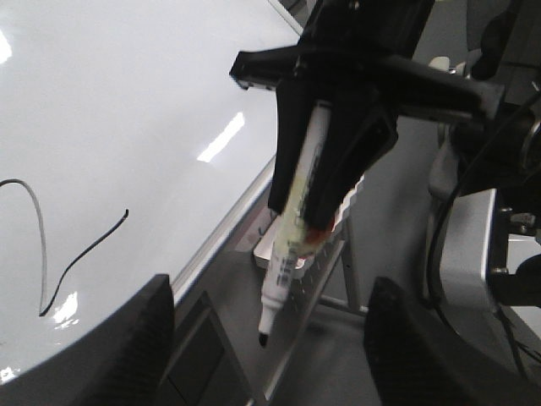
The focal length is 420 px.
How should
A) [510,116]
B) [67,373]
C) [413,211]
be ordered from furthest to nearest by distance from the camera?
[413,211], [510,116], [67,373]

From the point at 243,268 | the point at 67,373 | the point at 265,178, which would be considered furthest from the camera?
the point at 243,268

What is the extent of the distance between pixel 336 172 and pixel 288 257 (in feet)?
0.156

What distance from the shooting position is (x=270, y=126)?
607 millimetres

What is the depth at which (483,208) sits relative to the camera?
22.6 centimetres

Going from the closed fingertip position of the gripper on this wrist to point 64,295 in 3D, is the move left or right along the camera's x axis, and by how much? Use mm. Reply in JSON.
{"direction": "left", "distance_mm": 182}

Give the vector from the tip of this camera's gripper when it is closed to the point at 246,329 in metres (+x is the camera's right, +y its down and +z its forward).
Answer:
(-0.037, 0.188, 0.529)

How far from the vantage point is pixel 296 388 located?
3.846 ft

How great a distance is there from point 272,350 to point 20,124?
0.551 metres

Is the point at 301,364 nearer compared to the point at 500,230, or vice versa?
the point at 500,230

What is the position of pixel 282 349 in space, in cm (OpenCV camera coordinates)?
(2.2, 30.9, 79.3)

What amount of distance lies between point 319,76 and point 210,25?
0.442 m

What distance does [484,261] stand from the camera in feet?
0.657

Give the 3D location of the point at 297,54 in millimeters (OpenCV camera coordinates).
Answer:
(14, -67, 213)

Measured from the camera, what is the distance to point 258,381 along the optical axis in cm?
70.2

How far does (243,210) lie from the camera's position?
0.518m

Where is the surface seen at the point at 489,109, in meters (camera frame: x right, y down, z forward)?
(0.103, -0.036, 0.198)

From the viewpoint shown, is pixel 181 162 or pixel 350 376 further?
pixel 350 376

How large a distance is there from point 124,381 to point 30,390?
2.2 cm

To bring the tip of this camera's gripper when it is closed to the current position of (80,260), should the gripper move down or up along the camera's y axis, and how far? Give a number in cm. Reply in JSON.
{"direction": "down", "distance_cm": 3.5}

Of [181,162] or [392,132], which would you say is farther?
[181,162]

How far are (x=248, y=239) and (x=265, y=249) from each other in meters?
0.037

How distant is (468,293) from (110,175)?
0.354 m

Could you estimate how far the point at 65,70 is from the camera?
0.446 meters

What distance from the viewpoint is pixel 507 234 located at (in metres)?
0.224

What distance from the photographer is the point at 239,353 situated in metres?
0.630

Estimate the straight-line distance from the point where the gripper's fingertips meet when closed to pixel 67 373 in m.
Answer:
0.059
